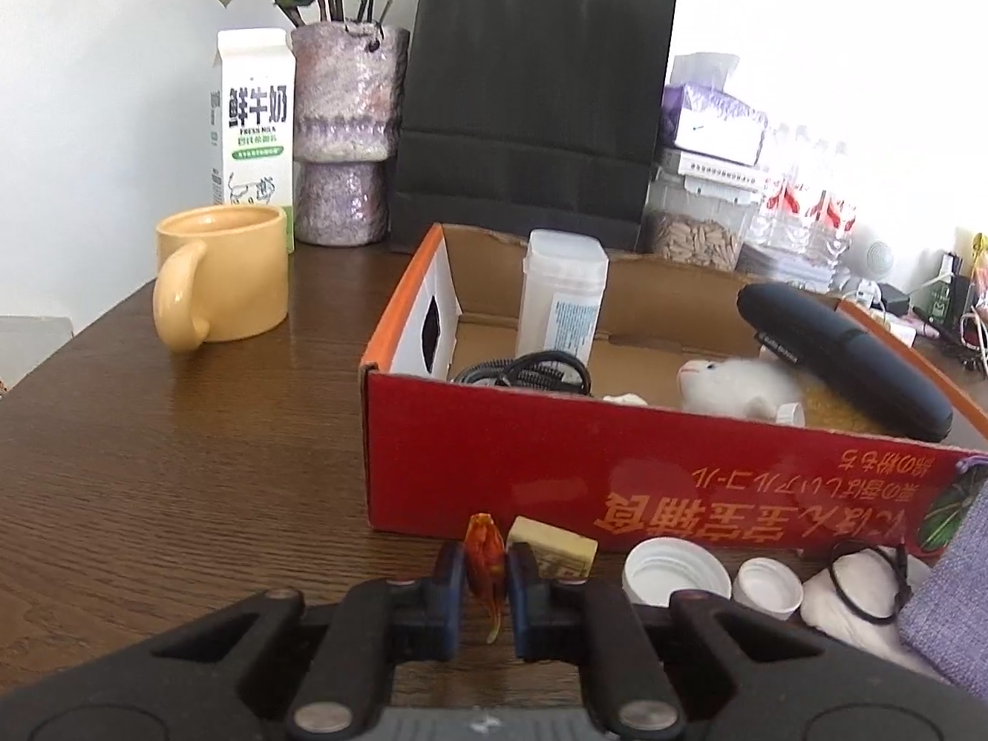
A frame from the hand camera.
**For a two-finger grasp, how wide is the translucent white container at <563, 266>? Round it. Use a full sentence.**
For the translucent white container at <563, 266>, the width is 0.04 meters.

